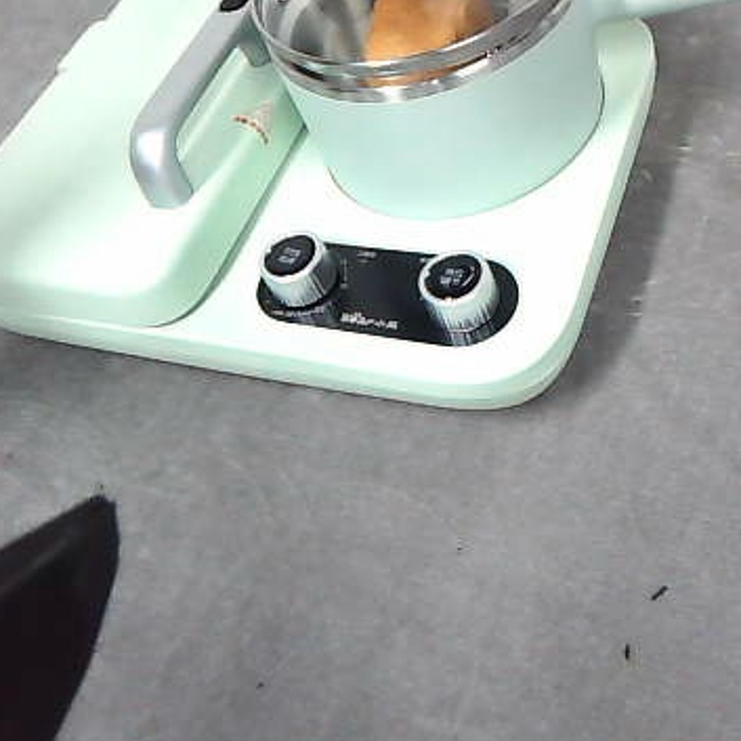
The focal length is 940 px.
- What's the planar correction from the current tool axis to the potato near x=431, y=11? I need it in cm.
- About 0cm to the left and 4cm up.
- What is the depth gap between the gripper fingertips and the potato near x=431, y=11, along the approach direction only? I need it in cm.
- Estimated 35cm.
